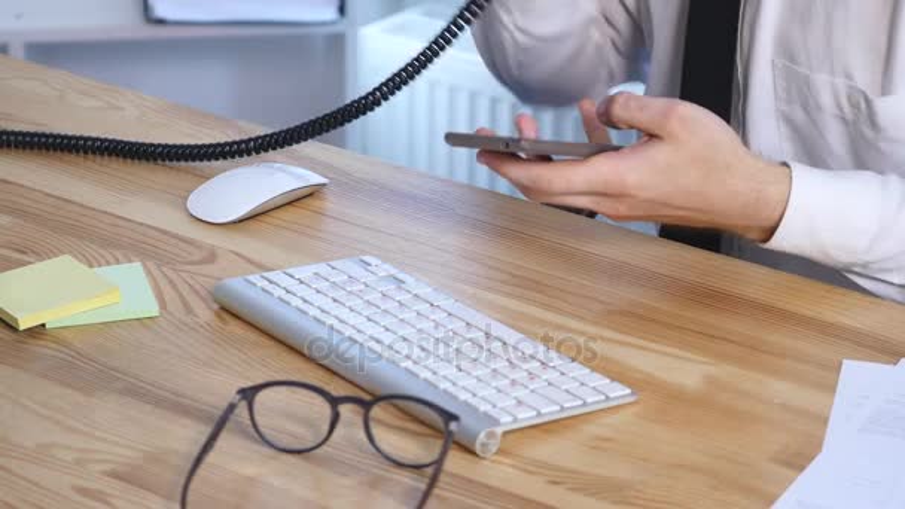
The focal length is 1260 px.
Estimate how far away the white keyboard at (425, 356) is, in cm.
82.2
